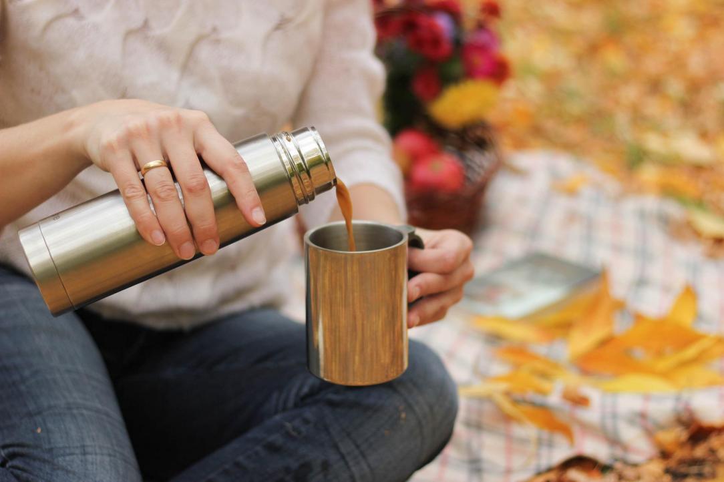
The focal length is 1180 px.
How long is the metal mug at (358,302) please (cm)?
Roughly 11.9 cm.
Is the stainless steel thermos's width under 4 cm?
No.
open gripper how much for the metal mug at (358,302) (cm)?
Roughly 7.3 cm.
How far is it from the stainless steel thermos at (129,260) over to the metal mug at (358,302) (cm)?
Roughly 16.6 cm.
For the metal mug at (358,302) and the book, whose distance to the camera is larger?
The book.
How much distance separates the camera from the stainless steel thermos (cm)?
Roughly 78.1 cm.
